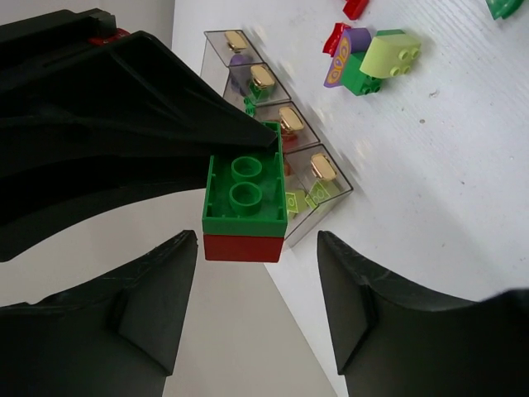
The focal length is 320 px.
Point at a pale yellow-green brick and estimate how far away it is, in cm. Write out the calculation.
Pixel: (392, 54)
Edge pixels: (381, 77), (402, 34)
Span in the image = √((402 − 381)² + (77 − 34)²) = 48 px
True span ≈ 4.1 cm
Depth = focal length × true span ÷ span in the image = 320 × 4.1 ÷ 48 = 27.3 cm
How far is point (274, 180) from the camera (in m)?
0.14
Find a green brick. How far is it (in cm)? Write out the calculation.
Pixel: (245, 204)
Edge pixels: (207, 179), (283, 179)
Span in the image = 283 − 207 = 76 px
True span ≈ 3.1 cm
Depth = focal length × true span ÷ span in the image = 320 × 3.1 ÷ 76 = 13.1 cm
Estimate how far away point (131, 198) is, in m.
0.14
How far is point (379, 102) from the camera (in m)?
0.35
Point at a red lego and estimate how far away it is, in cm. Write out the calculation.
Pixel: (226, 248)
Edge pixels: (204, 247), (281, 250)
Span in the image = √((281 − 204)² + (250 − 247)²) = 77 px
True span ≈ 3.1 cm
Depth = focal length × true span ÷ span in the image = 320 × 3.1 ÷ 77 = 12.9 cm
